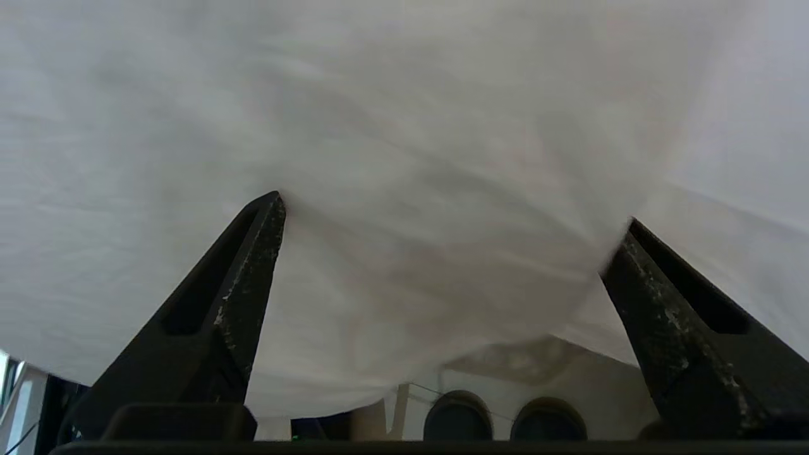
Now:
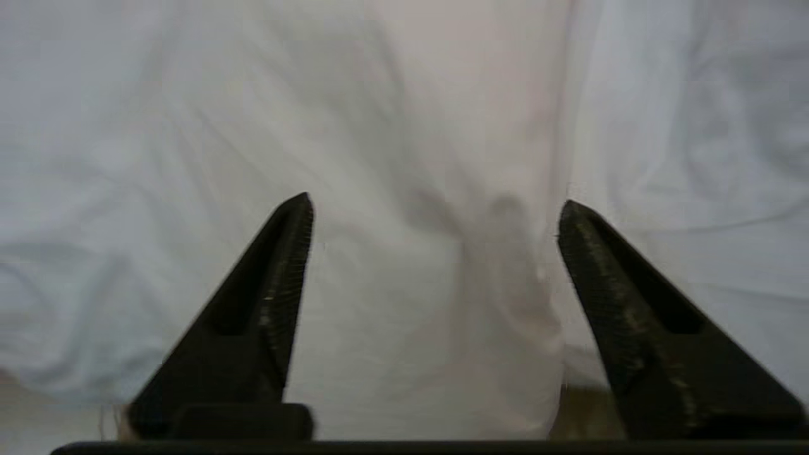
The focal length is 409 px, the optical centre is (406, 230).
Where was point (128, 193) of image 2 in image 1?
out of view
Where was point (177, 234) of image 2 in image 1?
out of view
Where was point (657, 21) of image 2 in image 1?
out of view
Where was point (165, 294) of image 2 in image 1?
out of view
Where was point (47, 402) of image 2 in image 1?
out of view
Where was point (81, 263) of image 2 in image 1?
out of view
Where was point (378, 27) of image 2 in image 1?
out of view
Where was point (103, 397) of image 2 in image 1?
out of view
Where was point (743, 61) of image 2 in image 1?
out of view
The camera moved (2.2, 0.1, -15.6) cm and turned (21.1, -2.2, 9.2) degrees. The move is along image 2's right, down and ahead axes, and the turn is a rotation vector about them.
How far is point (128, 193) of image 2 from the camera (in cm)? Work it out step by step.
Match in image 1: out of view, so can't triangulate
Depth by eye: about 30.5 cm
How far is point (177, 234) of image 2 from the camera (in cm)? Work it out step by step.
Match in image 1: out of view, so can't triangulate
Depth by eye: about 27.9 cm
